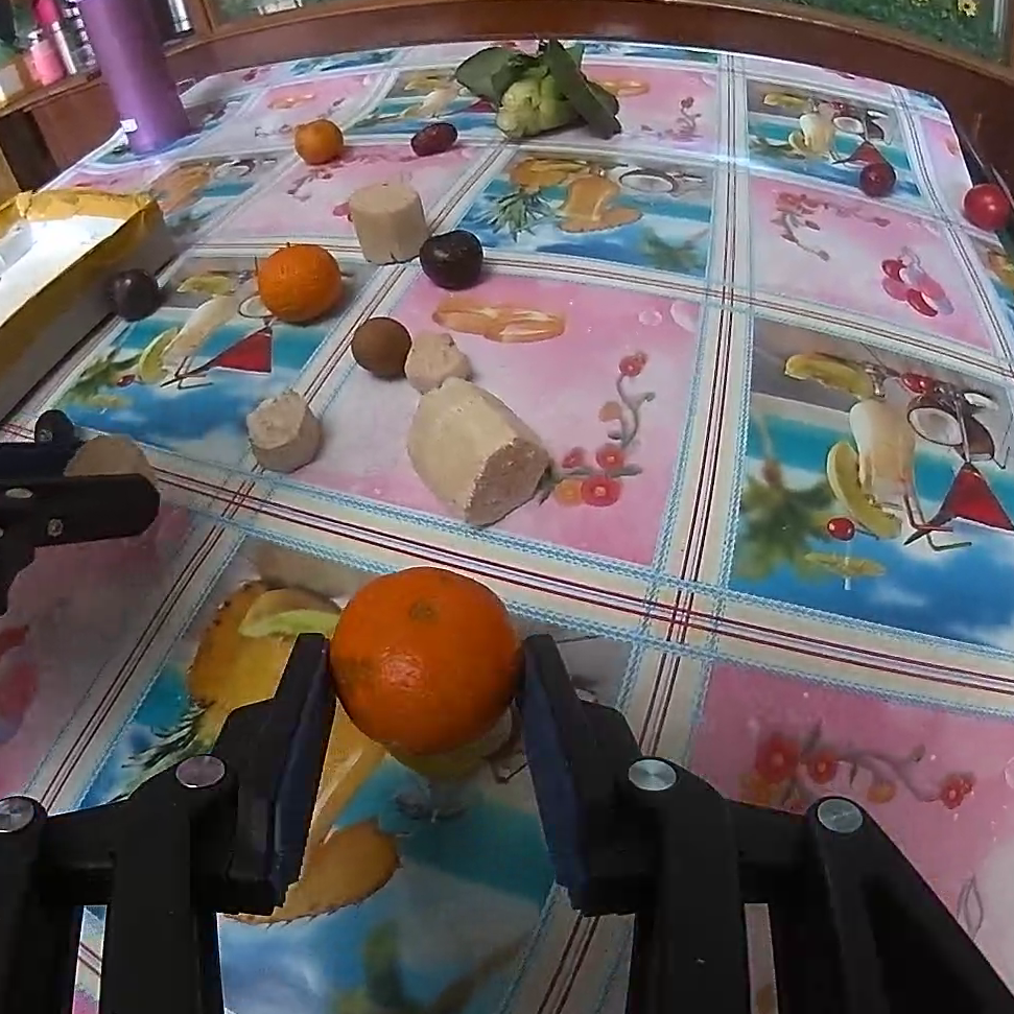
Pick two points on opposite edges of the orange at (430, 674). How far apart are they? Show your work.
True size ≈ 3.2 cm
Edge pixels: (401, 571), (452, 750)
Size in the image = √((452 − 401)² + (750 − 571)²) = 186 px
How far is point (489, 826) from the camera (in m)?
0.133
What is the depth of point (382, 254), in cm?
28.1
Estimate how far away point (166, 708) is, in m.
0.165
